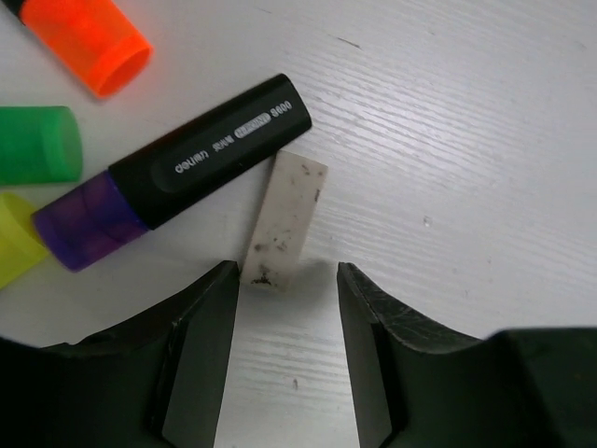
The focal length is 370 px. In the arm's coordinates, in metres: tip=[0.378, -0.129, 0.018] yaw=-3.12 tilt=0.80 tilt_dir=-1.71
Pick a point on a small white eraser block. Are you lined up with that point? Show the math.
Small white eraser block: pixel (297, 181)
Going straight down, the gripper lands at: (285, 267)
Offset right in the image ~ 0.005 m
Offset up in the image ~ 0.035 m
Image right, in the arm's axes = (cos(yaw), sin(yaw)) = (cos(-3.12), sin(-3.12)) = (-1.000, -0.022)
Image up, in the arm's axes = (-sin(yaw), cos(yaw)) = (0.022, -1.000)
Move = offset right * image right + offset up * image up = 0.005 * (-1.000, -0.022) + 0.035 * (0.022, -1.000) = (-0.004, -0.035) m
Target = tip + move = (0.378, -0.129) + (-0.004, -0.035) = (0.374, -0.164) m
Length of the move = sqrt((-0.004)**2 + (-0.035)**2) = 0.035 m
Lined up (within 0.02 m)? 0.035 >= 0.02, so no
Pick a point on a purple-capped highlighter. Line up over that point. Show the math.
Purple-capped highlighter: pixel (156, 182)
Going straight down, the gripper lands at: (285, 267)
Offset right in the image ~ -0.047 m
Offset up in the image ~ 0.035 m
Image right, in the arm's axes = (cos(yaw), sin(yaw)) = (cos(-3.12), sin(-3.12)) = (-1.000, -0.022)
Image up, in the arm's axes = (-sin(yaw), cos(yaw)) = (0.022, -1.000)
Move = offset right * image right + offset up * image up = -0.047 * (-1.000, -0.022) + 0.035 * (0.022, -1.000) = (0.048, -0.034) m
Target = tip + move = (0.378, -0.129) + (0.048, -0.034) = (0.426, -0.163) m
Length of the move = sqrt(0.048**2 + (-0.034)**2) = 0.059 m
Lined up to begin with (within 0.02 m)? 0.059 >= 0.02, so no
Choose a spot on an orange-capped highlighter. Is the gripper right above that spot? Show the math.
Orange-capped highlighter: pixel (88, 33)
Going straight down, the gripper lands at: (285, 267)
Offset right in the image ~ -0.066 m
Offset up in the image ~ 0.083 m
Image right, in the arm's axes = (cos(yaw), sin(yaw)) = (cos(-3.12), sin(-3.12)) = (-1.000, -0.022)
Image up, in the arm's axes = (-sin(yaw), cos(yaw)) = (0.022, -1.000)
Move = offset right * image right + offset up * image up = -0.066 * (-1.000, -0.022) + 0.083 * (0.022, -1.000) = (0.068, -0.082) m
Target = tip + move = (0.378, -0.129) + (0.068, -0.082) = (0.446, -0.211) m
Length of the move = sqrt(0.068**2 + (-0.082)**2) = 0.107 m
Lined up (within 0.02 m)? 0.107 >= 0.02, so no
